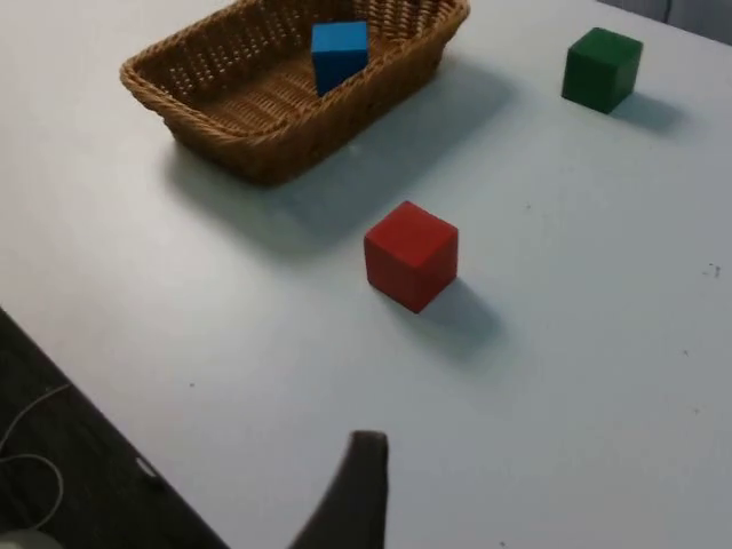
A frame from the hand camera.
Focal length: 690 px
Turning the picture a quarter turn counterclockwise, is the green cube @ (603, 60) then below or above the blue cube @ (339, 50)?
Above

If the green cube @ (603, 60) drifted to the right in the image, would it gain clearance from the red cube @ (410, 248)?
Yes

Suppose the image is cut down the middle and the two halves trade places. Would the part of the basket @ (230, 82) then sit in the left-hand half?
No

